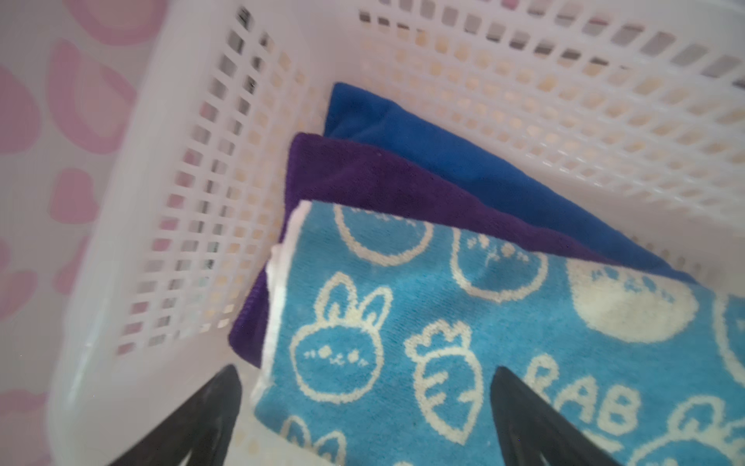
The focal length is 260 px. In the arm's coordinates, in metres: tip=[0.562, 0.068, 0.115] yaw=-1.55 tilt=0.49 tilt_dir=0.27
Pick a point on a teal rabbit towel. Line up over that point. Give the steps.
Teal rabbit towel: at (423, 307)
Going straight down, the gripper lands at: (370, 339)
Error right in the image ~ 0.027 m
Error up in the image ~ 0.016 m
Image right, in the arm's axes = (cos(yaw), sin(yaw)) = (cos(-1.55), sin(-1.55)) = (0.021, -1.000)
Image up, in the arm's axes = (-sin(yaw), cos(yaw)) = (1.000, 0.021)
Move = error right * image right + error up * image up = 0.027 * (0.021, -1.000) + 0.016 * (1.000, 0.021) = (0.017, -0.027) m
Goal = tip + move = (0.562, 0.068) + (0.017, -0.027) = (0.579, 0.041) m
Distance to move = sqrt(0.017**2 + (-0.027)**2) = 0.032 m
Lined up before the move (within 0.02 m)? 0.032 >= 0.02, so no
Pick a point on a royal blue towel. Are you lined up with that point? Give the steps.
Royal blue towel: at (423, 137)
Going straight down, the gripper lands at: (370, 339)
Error right in the image ~ 0.030 m
Error up in the image ~ 0.106 m
Image right, in the arm's axes = (cos(yaw), sin(yaw)) = (cos(-1.55), sin(-1.55)) = (0.021, -1.000)
Image up, in the arm's axes = (-sin(yaw), cos(yaw)) = (1.000, 0.021)
Move = error right * image right + error up * image up = 0.030 * (0.021, -1.000) + 0.106 * (1.000, 0.021) = (0.107, -0.028) m
Goal = tip + move = (0.562, 0.068) + (0.107, -0.028) = (0.669, 0.040) m
Distance to move = sqrt(0.107**2 + (-0.028)**2) = 0.111 m
Lined up (within 0.02 m)? 0.111 >= 0.02, so no
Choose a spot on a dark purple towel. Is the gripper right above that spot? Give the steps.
Dark purple towel: at (363, 181)
Going straight down, the gripper lands at: (370, 339)
Error right in the image ~ -0.004 m
Error up in the image ~ 0.078 m
Image right, in the arm's axes = (cos(yaw), sin(yaw)) = (cos(-1.55), sin(-1.55)) = (0.021, -1.000)
Image up, in the arm's axes = (-sin(yaw), cos(yaw)) = (1.000, 0.021)
Move = error right * image right + error up * image up = -0.004 * (0.021, -1.000) + 0.078 * (1.000, 0.021) = (0.078, 0.006) m
Goal = tip + move = (0.562, 0.068) + (0.078, 0.006) = (0.640, 0.074) m
Distance to move = sqrt(0.078**2 + 0.006**2) = 0.078 m
Lined up (within 0.02 m)? 0.078 >= 0.02, so no
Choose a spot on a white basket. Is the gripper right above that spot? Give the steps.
White basket: at (524, 80)
Going straight down, the gripper lands at: (370, 339)
Error right in the image ~ 0.078 m
Error up in the image ~ 0.122 m
Image right, in the arm's axes = (cos(yaw), sin(yaw)) = (cos(-1.55), sin(-1.55)) = (0.021, -1.000)
Image up, in the arm's axes = (-sin(yaw), cos(yaw)) = (1.000, 0.021)
Move = error right * image right + error up * image up = 0.078 * (0.021, -1.000) + 0.122 * (1.000, 0.021) = (0.124, -0.075) m
Goal = tip + move = (0.562, 0.068) + (0.124, -0.075) = (0.686, -0.007) m
Distance to move = sqrt(0.124**2 + (-0.075)**2) = 0.145 m
Lined up (within 0.02 m)? 0.145 >= 0.02, so no
